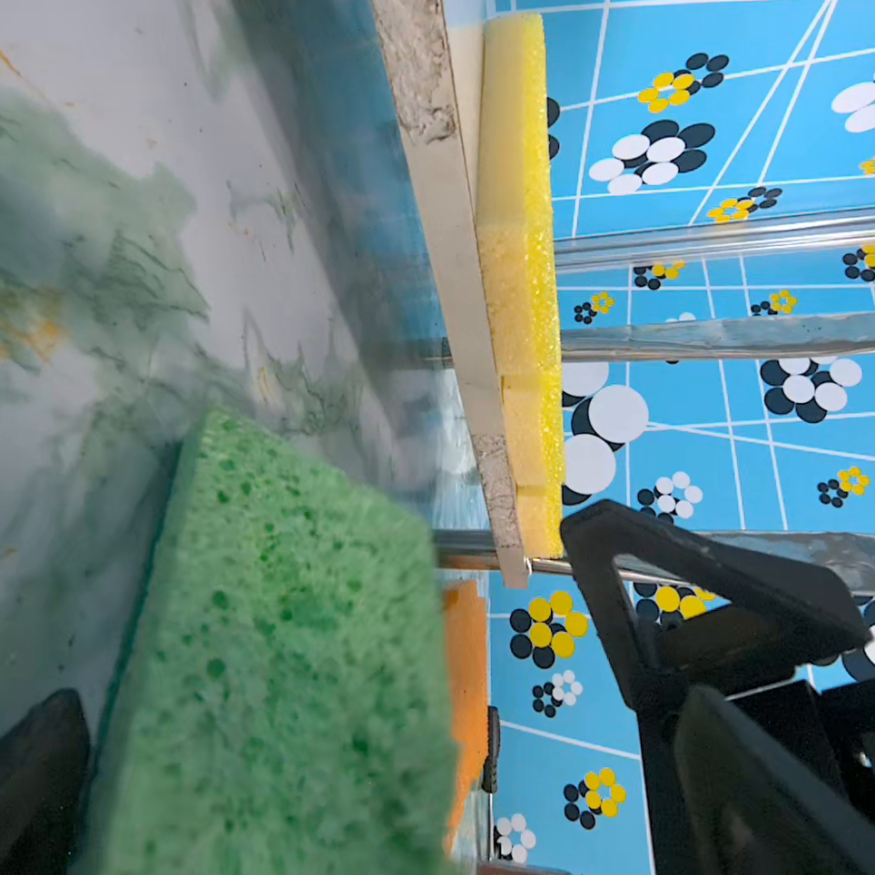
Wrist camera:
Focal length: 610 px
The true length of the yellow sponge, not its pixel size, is 25.6 cm.
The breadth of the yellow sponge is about 2.1 cm.
